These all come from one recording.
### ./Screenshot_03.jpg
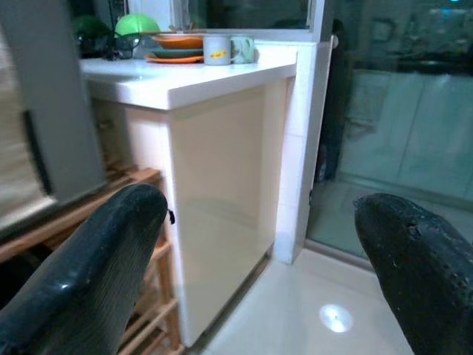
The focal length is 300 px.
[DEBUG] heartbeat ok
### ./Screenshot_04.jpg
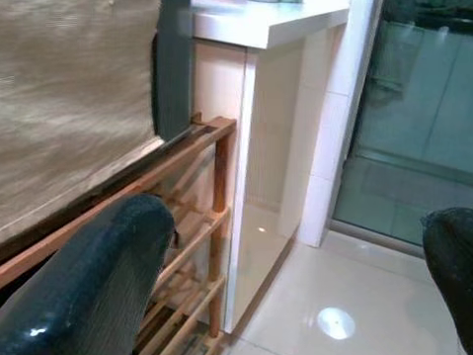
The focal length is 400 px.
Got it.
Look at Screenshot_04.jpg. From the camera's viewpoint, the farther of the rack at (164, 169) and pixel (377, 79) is pixel (377, 79).
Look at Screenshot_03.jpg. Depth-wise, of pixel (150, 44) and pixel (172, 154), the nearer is pixel (172, 154).
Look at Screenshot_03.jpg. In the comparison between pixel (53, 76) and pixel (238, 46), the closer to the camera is pixel (53, 76).
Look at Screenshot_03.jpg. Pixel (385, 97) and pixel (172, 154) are 73.9 centimetres apart.
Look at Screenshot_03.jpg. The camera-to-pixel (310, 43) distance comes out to 84.9 centimetres.
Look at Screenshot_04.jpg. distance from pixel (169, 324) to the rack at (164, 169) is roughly 34.2 centimetres
